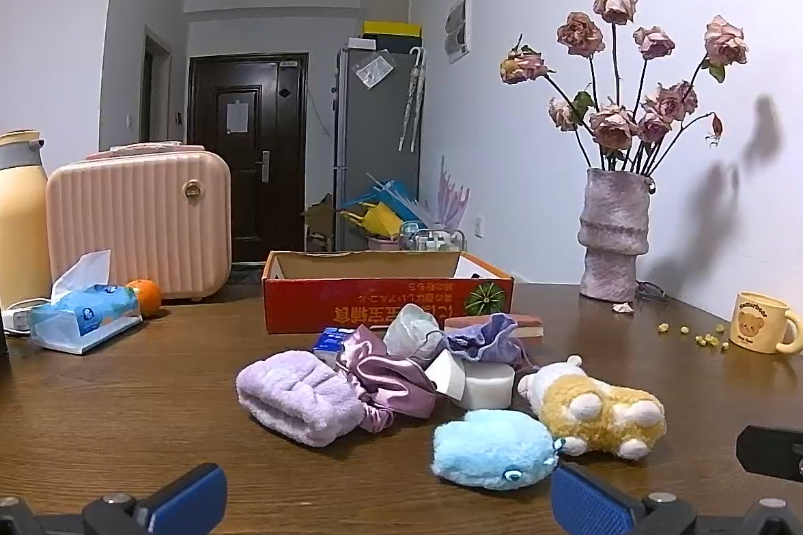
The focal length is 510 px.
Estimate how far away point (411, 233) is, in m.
2.572
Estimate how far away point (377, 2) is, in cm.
337.9
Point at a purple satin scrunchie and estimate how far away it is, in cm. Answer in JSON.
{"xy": [391, 383], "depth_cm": 41.1}
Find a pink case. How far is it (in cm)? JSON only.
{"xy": [148, 202], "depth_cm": 68.9}
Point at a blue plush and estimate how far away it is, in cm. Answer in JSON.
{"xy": [497, 448], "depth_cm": 32.4}
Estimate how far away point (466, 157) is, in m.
2.338
